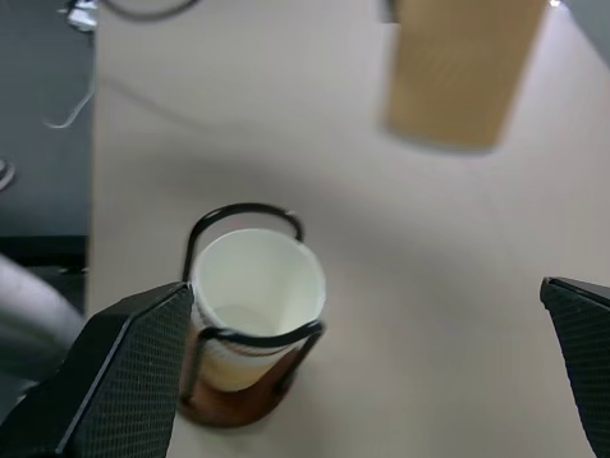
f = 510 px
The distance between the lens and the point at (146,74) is 51.1 cm.
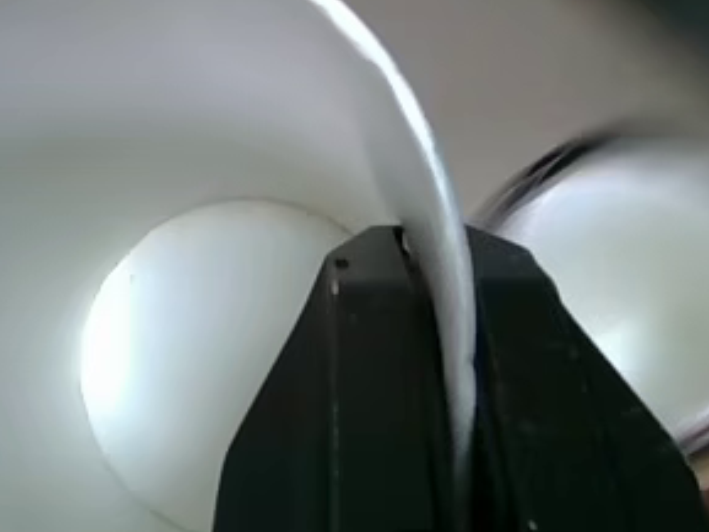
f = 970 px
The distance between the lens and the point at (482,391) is 6.8 cm.
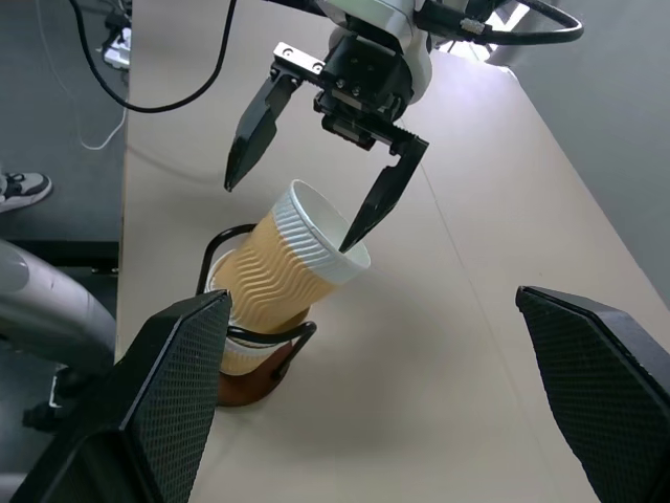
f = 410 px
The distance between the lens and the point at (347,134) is 26.4 cm.
